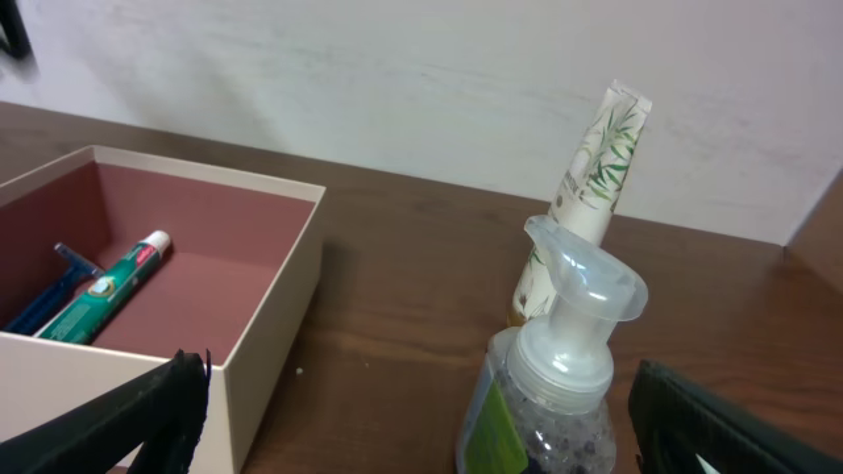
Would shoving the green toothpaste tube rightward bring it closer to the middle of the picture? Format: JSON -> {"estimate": "yes"}
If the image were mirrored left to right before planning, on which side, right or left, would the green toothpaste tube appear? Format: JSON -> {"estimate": "right"}
